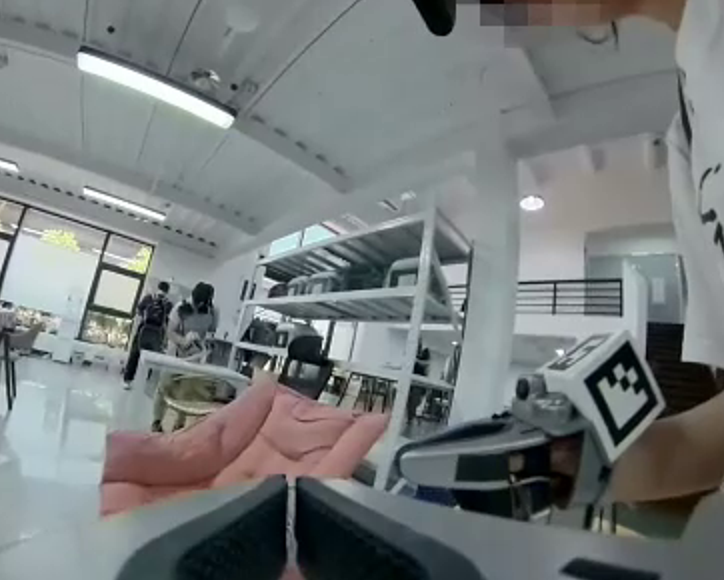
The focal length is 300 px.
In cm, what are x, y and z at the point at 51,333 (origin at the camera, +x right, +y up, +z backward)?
(-480.8, -56.2, -307.7)

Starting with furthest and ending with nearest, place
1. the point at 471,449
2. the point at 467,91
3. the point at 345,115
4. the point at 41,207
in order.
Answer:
the point at 41,207 > the point at 345,115 > the point at 467,91 > the point at 471,449

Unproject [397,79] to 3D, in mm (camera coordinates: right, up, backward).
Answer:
(303, 1469, -1953)

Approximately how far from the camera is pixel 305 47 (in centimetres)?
172.2

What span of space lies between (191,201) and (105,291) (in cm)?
205.7

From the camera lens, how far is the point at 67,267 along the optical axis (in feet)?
10.88

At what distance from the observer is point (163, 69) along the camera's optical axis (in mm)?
1766

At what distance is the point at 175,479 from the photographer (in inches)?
29.11

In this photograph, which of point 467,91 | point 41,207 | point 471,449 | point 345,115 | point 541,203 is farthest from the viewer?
point 541,203

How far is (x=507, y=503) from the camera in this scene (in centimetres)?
19.0

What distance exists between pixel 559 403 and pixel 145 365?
2.23m

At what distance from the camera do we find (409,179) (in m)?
2.61

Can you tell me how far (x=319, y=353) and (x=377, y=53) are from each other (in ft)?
6.40

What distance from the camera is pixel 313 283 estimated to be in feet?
7.75

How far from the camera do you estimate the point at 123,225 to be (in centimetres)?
390.9

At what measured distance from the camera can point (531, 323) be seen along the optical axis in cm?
704.8

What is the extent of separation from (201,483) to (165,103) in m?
2.98

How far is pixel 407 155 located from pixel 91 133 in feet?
11.09

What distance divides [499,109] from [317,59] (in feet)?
4.30

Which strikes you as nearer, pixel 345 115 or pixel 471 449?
pixel 471 449

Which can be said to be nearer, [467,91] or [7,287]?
[467,91]

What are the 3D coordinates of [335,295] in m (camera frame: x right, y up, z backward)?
(-0.172, -0.031, -1.947)

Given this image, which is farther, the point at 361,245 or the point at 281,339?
the point at 281,339
